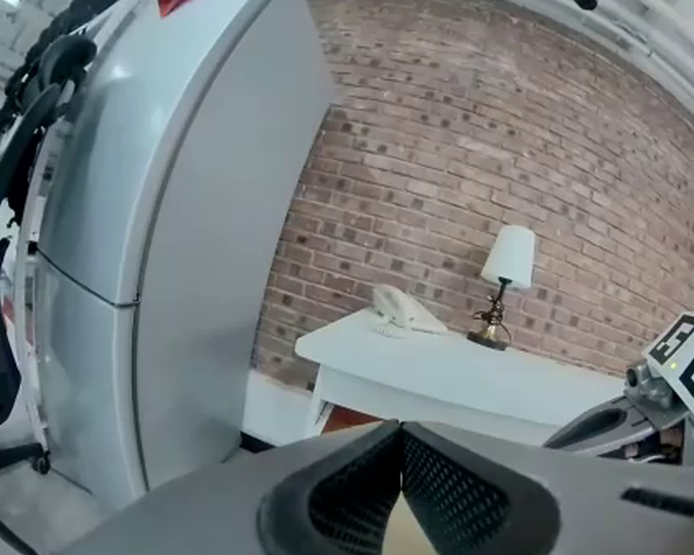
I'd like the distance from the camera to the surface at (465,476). around 5.0 centimetres
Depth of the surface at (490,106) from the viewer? around 79.9 centimetres
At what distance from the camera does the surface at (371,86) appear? around 90.3 centimetres
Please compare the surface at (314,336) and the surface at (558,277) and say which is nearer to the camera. the surface at (314,336)
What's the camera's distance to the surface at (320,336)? around 35.1 centimetres
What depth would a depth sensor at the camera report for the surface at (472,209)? around 80.5 centimetres
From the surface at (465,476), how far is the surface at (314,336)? around 30.4 centimetres
